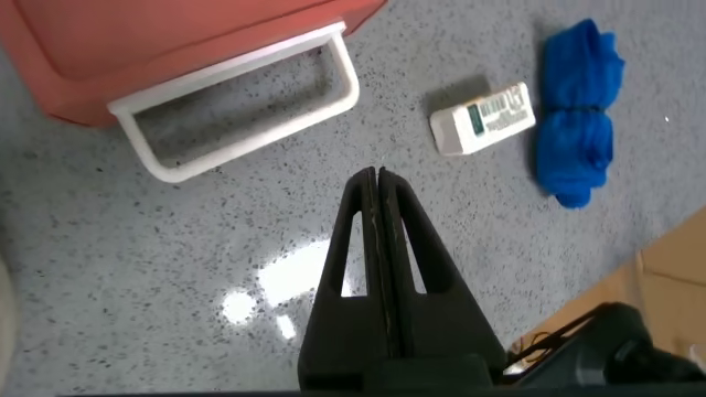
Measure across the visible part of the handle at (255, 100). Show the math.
True span ≈ 14.8 cm
Edges: (133, 146), (352, 65)
Span in the image = √((352 - 133)² + (146 - 65)²) = 233 px
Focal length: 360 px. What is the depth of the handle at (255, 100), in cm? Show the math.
Distance = focal length · true span / span in the image = 360 · 14.8 / 233 = 22.9 cm
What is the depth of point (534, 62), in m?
0.36
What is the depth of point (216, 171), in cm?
26.3
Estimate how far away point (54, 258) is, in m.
0.23
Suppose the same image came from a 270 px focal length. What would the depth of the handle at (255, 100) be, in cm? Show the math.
Distance = focal length · true span / span in the image = 270 · 14.8 / 233 = 17.2 cm
